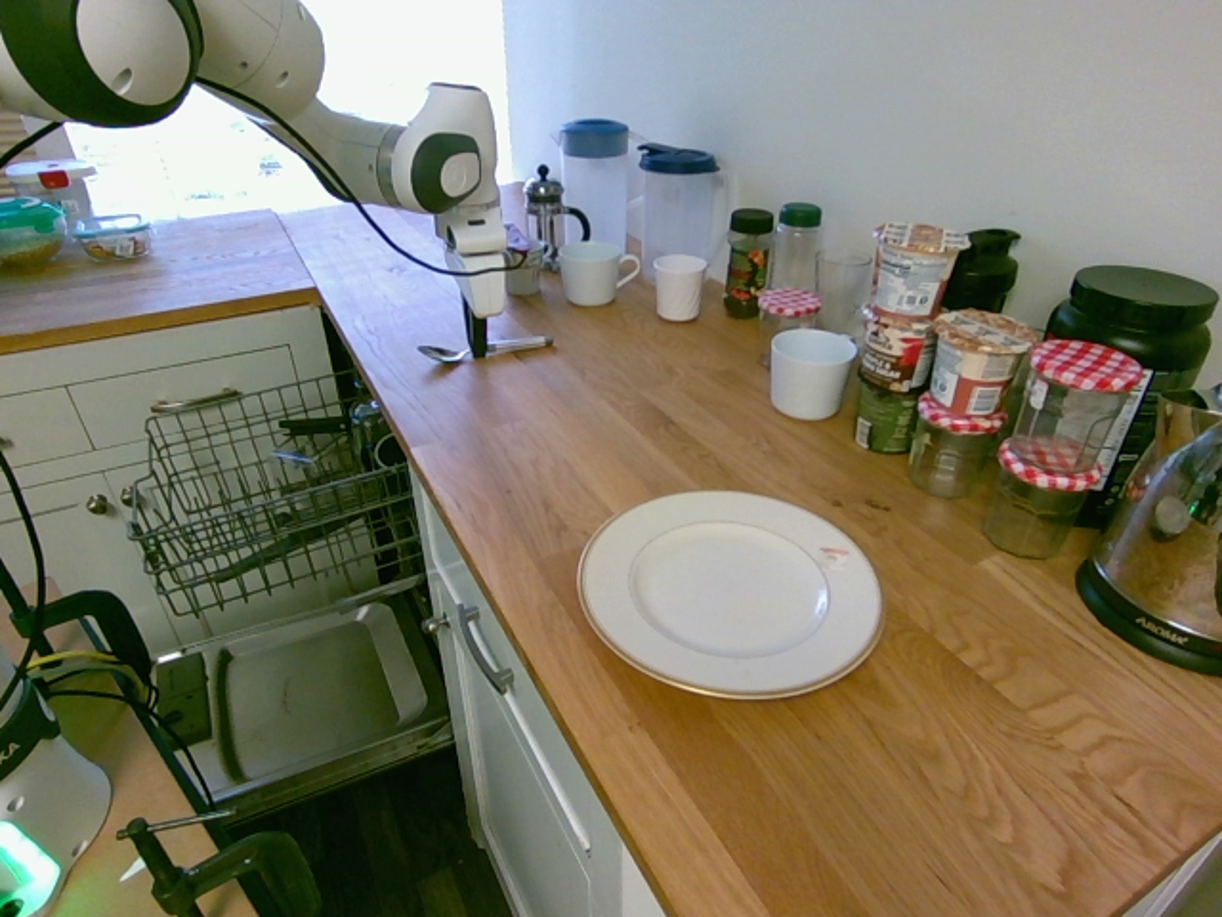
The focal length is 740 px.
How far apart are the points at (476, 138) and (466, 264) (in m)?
0.142
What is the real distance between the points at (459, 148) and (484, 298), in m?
0.175
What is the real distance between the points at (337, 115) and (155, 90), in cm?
38.9
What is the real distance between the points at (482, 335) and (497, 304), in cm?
10.4
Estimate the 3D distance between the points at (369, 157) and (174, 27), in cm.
35.5
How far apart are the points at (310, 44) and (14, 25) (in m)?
0.234
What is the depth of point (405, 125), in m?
0.805
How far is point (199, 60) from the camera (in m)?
0.485
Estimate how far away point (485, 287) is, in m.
0.904
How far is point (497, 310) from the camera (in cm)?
92.3
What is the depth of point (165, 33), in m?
0.448
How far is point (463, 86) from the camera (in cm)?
83.4
